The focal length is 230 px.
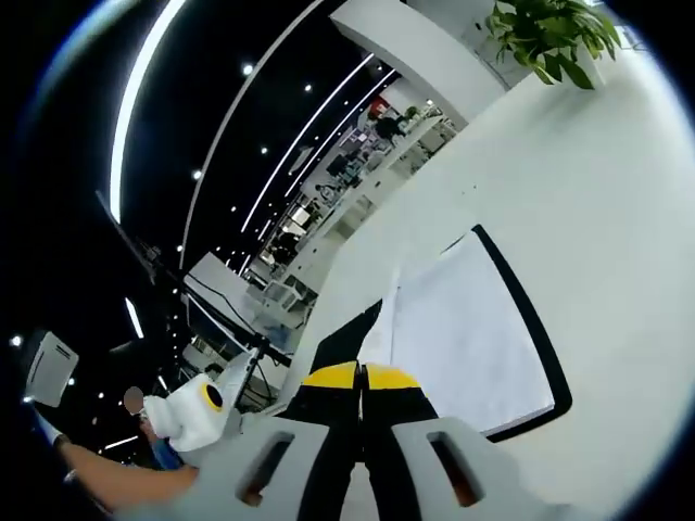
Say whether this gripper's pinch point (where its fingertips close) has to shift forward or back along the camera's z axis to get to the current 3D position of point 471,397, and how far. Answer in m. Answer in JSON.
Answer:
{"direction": "forward", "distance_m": 0.039}

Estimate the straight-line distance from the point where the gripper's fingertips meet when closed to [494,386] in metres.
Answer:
0.13

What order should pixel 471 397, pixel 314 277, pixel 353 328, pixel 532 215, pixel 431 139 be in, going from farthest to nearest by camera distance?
pixel 431 139 > pixel 314 277 > pixel 353 328 > pixel 532 215 > pixel 471 397

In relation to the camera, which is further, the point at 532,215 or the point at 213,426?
the point at 532,215

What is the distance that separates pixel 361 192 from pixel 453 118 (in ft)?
5.10

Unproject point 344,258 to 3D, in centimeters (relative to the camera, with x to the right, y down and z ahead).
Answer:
(-5.2, -2.8, 100.2)

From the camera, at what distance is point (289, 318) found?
11.355ft

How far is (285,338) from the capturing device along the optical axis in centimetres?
366.2

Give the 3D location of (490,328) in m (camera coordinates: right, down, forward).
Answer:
(0.137, 0.065, 0.201)

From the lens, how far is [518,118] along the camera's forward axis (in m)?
0.43

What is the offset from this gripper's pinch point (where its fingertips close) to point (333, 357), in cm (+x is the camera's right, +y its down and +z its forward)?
(-5.4, 14.1, 34.9)

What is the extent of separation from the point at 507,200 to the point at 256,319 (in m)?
4.19

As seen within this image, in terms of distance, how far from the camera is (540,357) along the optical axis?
0.14 m

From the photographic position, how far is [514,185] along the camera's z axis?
12.58 inches

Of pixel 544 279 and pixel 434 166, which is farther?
pixel 434 166

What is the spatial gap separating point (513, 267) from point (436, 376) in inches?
6.31

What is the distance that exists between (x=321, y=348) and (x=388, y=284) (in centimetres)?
24.3

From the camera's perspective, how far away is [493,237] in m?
0.30

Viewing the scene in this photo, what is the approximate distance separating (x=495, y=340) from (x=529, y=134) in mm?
486

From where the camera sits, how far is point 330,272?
3.438 ft

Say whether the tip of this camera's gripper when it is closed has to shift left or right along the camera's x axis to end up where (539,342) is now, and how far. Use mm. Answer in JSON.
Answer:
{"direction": "right", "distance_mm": 163}

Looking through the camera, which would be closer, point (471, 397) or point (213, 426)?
point (213, 426)

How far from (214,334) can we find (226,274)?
435.8 cm

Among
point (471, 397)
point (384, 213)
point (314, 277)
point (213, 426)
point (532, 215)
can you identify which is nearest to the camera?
point (213, 426)

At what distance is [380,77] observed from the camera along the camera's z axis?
4.83 metres

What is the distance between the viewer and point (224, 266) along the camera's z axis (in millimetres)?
4396

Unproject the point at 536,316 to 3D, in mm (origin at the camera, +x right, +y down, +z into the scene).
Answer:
(177, 50, 171)
